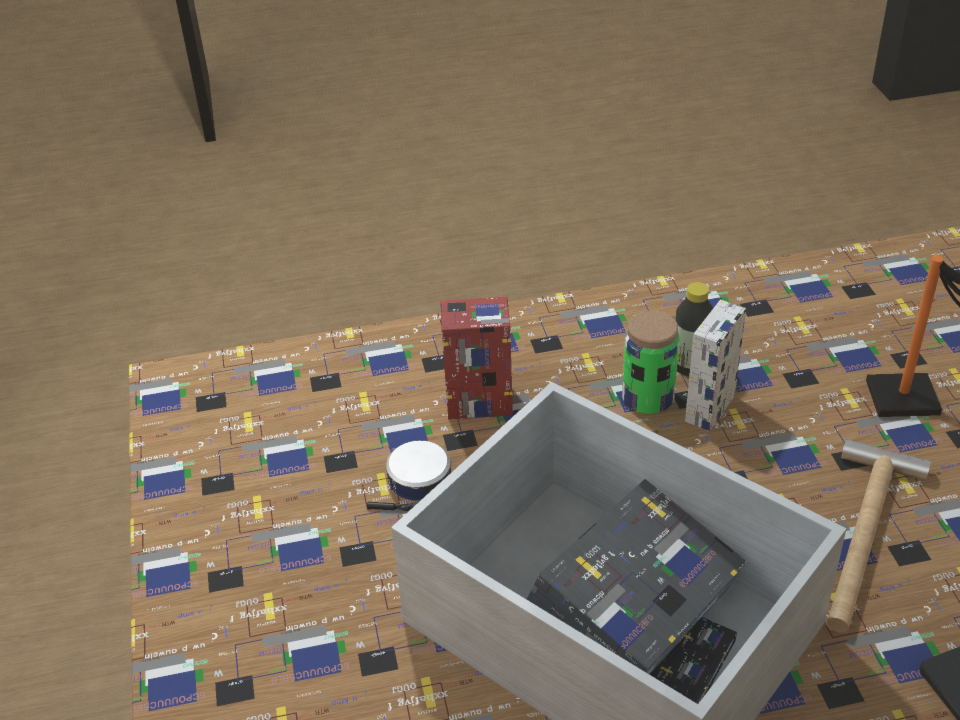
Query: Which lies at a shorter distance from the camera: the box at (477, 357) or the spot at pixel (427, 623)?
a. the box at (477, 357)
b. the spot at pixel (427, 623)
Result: b.
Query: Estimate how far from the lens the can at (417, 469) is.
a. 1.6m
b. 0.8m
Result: a.
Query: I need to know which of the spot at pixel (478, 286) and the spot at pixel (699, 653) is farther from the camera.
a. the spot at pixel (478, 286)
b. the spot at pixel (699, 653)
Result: a.
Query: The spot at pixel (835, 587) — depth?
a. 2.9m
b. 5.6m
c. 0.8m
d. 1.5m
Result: d.
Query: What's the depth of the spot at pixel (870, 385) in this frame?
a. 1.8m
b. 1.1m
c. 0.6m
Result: a.
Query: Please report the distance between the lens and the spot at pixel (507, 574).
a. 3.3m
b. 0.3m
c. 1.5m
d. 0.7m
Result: c.
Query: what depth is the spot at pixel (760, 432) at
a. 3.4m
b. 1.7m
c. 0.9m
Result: b.
